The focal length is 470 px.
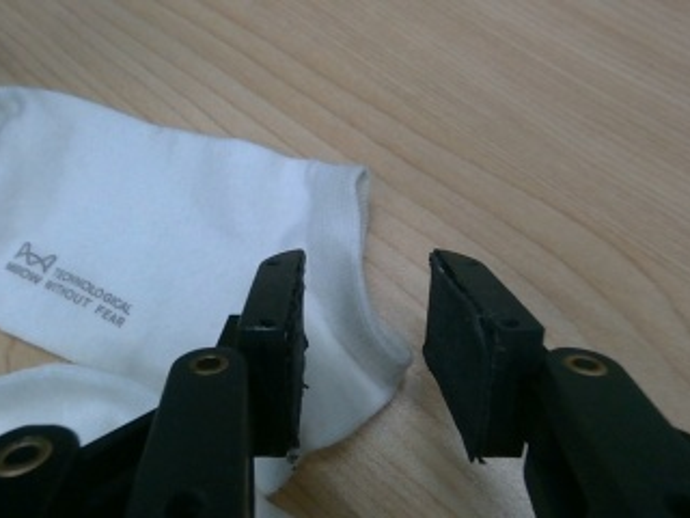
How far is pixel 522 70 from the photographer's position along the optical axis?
0.540ft

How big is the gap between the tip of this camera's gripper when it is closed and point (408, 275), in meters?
0.026

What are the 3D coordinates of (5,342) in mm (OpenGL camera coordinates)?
(-99, -24, -132)

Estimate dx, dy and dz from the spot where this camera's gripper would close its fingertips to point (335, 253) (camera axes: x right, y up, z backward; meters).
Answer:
(-0.007, 0.008, -0.013)

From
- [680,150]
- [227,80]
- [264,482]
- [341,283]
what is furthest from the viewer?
[227,80]

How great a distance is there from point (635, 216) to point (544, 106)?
0.046 metres

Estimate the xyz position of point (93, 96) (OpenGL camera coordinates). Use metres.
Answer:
(-0.095, 0.061, -0.172)

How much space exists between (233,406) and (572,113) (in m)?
0.146

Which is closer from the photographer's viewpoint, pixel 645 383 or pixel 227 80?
pixel 645 383

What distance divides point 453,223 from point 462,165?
0.021 m

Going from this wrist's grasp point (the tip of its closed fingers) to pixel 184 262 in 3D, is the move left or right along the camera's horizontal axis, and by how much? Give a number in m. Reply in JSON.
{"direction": "left", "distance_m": 0.051}

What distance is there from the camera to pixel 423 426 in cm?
11.7

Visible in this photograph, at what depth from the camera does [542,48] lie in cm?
16.8

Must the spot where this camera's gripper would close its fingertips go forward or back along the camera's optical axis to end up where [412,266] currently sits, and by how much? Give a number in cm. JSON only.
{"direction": "forward", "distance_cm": 2.3}

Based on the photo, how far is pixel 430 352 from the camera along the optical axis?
118 mm

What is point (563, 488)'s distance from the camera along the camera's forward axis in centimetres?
6.3

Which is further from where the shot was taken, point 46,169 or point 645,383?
point 46,169

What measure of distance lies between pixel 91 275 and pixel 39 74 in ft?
0.328

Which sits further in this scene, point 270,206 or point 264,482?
point 270,206

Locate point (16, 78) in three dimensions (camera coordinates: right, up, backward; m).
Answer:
(-0.130, 0.071, -0.179)

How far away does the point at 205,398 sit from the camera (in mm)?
61

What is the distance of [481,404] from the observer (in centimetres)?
7.6

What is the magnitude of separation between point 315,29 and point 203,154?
0.234 feet

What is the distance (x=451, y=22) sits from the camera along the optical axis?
6.96 inches

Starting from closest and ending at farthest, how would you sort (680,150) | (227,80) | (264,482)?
1. (264,482)
2. (680,150)
3. (227,80)

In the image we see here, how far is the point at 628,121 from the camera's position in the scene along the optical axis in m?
0.153
